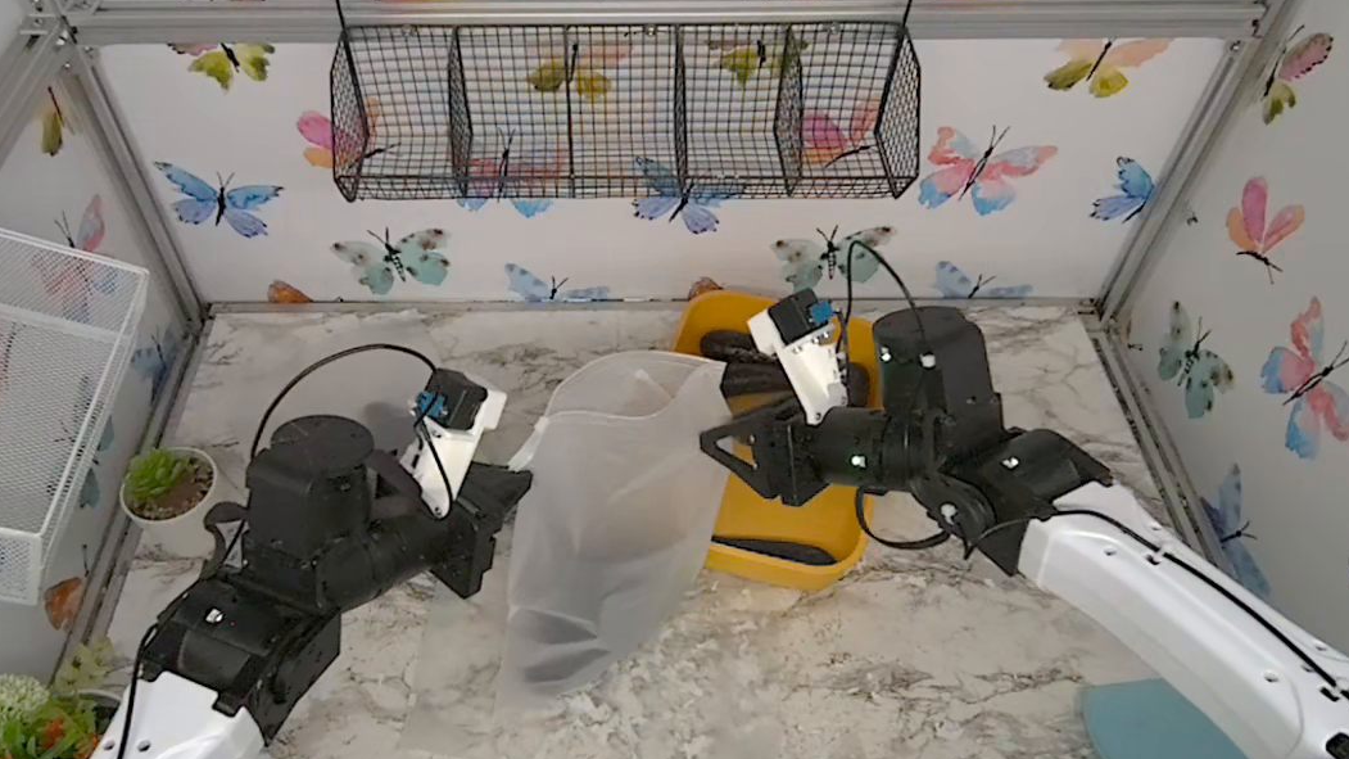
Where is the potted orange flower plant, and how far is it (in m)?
(21, 745), 0.697 m
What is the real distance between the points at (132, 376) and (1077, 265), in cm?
118.0
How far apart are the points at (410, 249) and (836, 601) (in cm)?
66.1
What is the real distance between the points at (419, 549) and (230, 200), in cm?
70.1
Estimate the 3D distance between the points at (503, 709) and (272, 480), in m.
0.461
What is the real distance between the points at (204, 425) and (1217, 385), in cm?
114.0
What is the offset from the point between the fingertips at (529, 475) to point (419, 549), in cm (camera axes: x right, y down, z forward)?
-6.3, 3.9, -10.1
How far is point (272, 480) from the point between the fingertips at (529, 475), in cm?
23.6
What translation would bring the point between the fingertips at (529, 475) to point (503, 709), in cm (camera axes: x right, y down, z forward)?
-3.8, 23.3, 18.0
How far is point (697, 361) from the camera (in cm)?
80.9
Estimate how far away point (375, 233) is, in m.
1.187
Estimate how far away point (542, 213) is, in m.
1.168
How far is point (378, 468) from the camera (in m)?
0.562
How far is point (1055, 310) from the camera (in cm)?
123.7
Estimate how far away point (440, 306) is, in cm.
124.8
